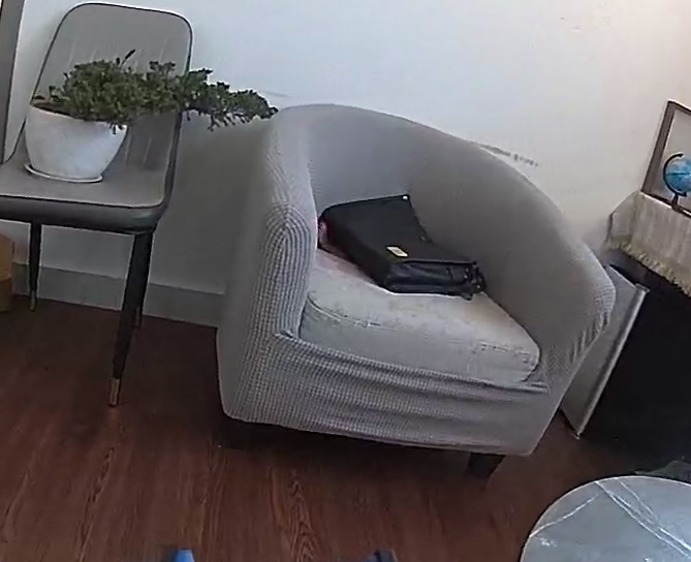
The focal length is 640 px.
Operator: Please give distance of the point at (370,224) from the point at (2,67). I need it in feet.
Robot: 3.4 ft.
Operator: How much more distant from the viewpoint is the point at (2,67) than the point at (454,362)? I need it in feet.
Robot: 0.9 ft.
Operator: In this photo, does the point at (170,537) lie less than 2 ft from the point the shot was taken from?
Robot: No.
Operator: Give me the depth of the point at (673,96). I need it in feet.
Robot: 5.5 ft.
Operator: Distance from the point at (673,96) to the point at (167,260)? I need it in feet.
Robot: 5.1 ft.
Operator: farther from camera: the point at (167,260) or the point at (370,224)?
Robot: The point at (167,260).
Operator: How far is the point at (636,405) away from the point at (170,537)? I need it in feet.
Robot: 4.4 ft.
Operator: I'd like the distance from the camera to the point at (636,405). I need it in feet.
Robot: 5.5 ft.
